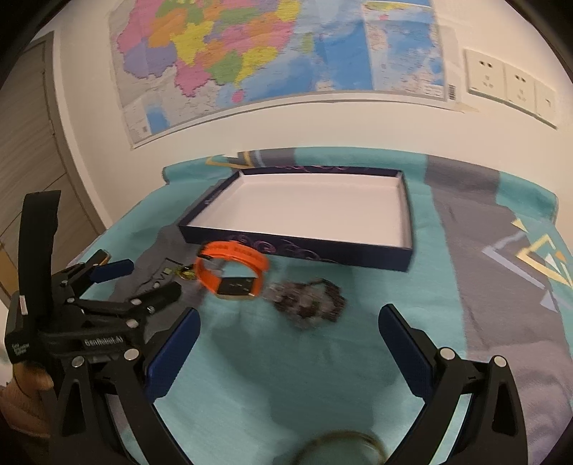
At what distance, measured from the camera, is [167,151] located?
552mm

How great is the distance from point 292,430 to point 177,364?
0.097 m

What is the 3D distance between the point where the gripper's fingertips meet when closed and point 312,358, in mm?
57

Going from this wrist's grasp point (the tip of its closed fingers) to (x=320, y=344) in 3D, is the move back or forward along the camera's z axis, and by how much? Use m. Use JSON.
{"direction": "forward", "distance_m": 0.031}

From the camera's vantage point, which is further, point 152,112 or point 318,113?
point 152,112

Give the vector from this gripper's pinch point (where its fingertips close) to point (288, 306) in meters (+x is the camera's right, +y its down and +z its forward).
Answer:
(-0.001, 0.013, 0.050)

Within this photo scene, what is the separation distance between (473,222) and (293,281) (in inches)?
10.32

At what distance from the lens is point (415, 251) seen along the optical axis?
21.4 cm

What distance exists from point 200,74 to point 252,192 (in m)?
0.335

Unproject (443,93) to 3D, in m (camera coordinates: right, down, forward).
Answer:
(0.269, -0.265, 0.235)

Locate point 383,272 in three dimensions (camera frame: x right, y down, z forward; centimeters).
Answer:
(9.4, 2.4, 20.3)

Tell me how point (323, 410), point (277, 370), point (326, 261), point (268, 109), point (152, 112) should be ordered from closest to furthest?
point (323, 410)
point (277, 370)
point (326, 261)
point (268, 109)
point (152, 112)

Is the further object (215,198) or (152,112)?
(152,112)

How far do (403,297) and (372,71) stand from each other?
0.362 meters

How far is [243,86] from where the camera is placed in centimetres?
36.2

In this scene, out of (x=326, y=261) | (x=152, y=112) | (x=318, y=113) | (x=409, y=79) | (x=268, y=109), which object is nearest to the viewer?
(x=326, y=261)

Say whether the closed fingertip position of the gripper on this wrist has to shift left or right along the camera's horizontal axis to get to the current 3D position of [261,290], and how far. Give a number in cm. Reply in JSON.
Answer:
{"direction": "left", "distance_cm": 2.8}

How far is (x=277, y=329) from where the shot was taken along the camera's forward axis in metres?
0.178

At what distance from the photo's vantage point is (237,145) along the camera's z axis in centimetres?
46.4

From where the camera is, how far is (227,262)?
0.838 ft

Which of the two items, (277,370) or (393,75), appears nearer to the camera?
(277,370)

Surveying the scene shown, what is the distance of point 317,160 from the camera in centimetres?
40.1

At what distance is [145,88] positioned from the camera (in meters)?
0.416

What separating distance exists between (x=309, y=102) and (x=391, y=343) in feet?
1.353

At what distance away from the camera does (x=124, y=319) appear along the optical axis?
103 mm

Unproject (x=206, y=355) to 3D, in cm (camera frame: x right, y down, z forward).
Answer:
(-7.1, 9.4, 16.6)

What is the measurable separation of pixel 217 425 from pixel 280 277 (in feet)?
0.501
